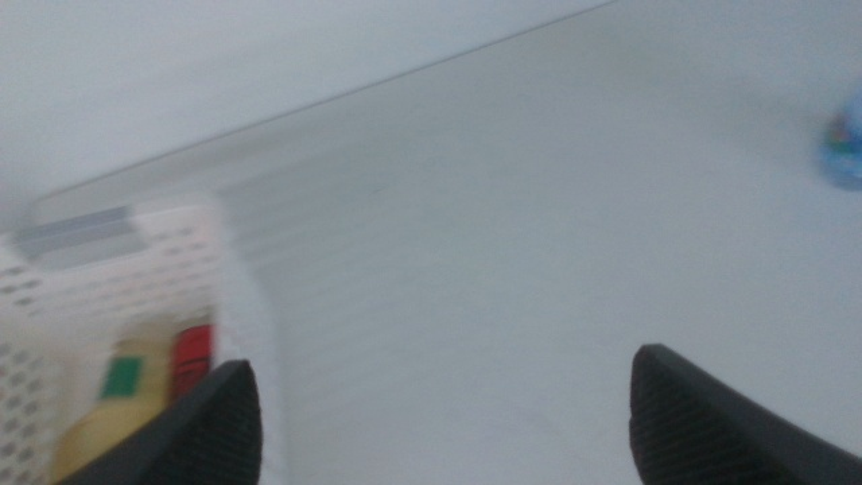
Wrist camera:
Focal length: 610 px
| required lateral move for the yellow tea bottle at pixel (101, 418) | left |
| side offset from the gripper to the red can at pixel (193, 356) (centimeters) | left by 17.4 |
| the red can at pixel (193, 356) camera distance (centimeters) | 44.1 |
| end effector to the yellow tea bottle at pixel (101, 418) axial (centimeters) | 22.5 |
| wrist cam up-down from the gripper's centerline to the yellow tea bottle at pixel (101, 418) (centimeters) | down by 17.3 |
